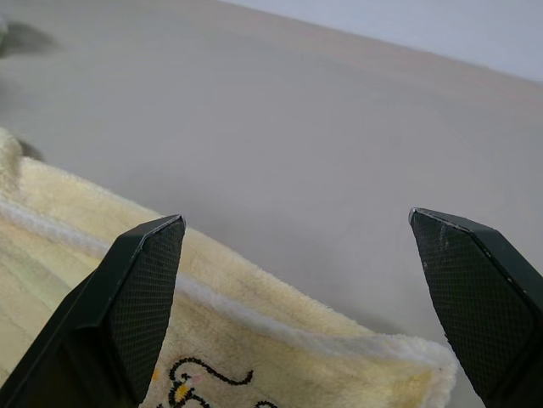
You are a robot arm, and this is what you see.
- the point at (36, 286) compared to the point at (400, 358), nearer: The point at (400, 358)
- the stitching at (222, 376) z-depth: 5 inches
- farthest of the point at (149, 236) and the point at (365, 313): The point at (365, 313)
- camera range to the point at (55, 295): 6 inches
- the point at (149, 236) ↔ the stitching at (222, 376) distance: 3 inches
